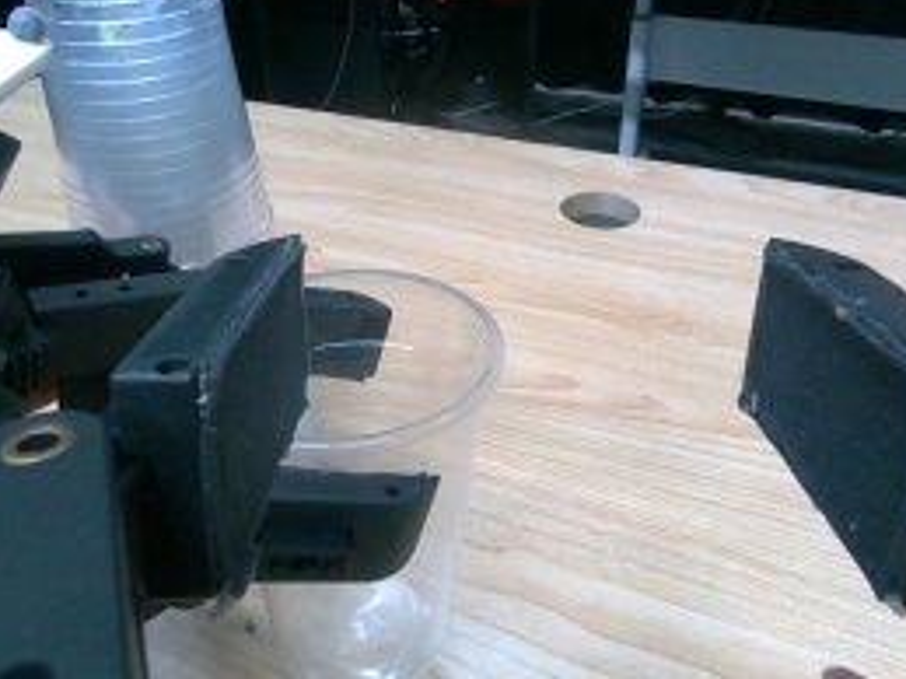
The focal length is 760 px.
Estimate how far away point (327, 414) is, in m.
0.210
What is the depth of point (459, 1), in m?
2.221
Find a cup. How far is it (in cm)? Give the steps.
Pixel: (152, 138)
Opposite edges: (57, 137), (238, 94)
Apparent size = sqrt((238 - 57)^2 + (137 - 94)^2) = 186 px
Physical size: about 5.0 cm
Distance = focal length * physical size / apparent size = 760 * 5.0 / 186 = 20.4 cm
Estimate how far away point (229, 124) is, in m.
0.221
